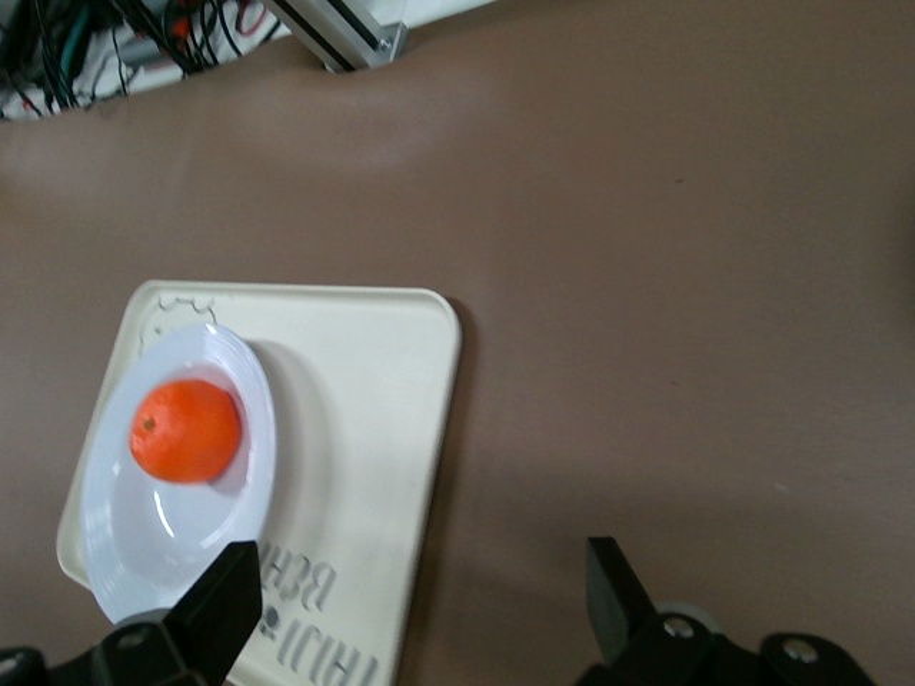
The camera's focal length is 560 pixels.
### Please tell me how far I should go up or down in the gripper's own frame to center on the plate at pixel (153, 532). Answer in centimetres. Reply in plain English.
The gripper's vertical error to the plate at pixel (153, 532), expressed in its own frame, is 12.1 centimetres down.

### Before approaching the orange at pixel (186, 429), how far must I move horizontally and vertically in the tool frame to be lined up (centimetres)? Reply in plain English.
Aligning the claw with the orange at pixel (186, 429) in the tool frame takes 17.2 centimetres to the left and 2.1 centimetres down.

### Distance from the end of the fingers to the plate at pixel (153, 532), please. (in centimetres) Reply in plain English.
The plate at pixel (153, 532) sits 37.3 centimetres from the gripper's fingertips.

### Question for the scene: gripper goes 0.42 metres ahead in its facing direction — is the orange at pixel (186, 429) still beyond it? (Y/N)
N

